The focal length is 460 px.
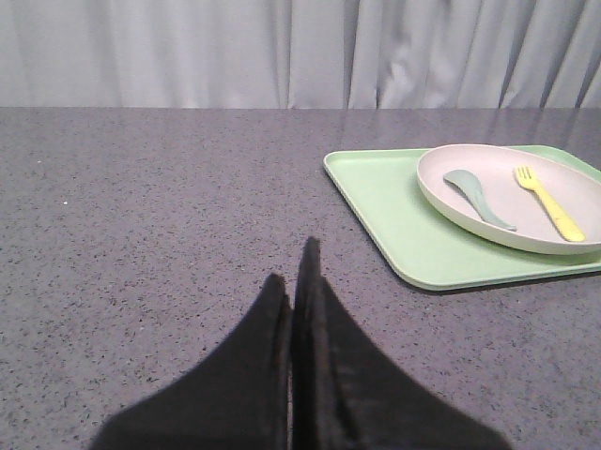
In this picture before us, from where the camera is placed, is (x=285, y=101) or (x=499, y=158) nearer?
(x=499, y=158)

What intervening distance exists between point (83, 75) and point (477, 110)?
0.670m

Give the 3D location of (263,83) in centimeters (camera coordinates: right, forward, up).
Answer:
(-6.1, 74.6, 19.5)

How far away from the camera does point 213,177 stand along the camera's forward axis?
53.9cm

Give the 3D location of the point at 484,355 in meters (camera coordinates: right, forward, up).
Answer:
(0.134, 0.341, -0.112)

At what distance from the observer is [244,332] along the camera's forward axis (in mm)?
90

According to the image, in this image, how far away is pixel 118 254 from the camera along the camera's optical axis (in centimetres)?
40.3

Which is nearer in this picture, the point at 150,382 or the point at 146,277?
the point at 150,382

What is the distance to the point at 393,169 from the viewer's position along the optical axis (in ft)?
1.951

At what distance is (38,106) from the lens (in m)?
0.677

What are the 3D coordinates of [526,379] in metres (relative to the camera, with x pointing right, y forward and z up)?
(0.158, 0.326, -0.123)

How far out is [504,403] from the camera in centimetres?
30.7

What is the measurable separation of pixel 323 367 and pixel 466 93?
2.845 feet

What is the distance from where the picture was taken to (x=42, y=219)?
1.437ft

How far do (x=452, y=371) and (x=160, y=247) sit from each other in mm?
262

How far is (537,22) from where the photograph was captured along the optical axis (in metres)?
0.812

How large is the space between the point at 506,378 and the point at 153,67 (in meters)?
0.614

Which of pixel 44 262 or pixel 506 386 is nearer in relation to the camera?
pixel 506 386

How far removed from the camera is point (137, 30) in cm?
66.2

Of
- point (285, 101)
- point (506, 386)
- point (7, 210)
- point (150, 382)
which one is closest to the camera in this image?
point (150, 382)

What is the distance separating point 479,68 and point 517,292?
0.549 m

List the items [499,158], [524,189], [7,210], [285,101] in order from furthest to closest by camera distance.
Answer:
[285,101], [499,158], [524,189], [7,210]

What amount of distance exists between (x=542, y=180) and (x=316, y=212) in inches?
12.05
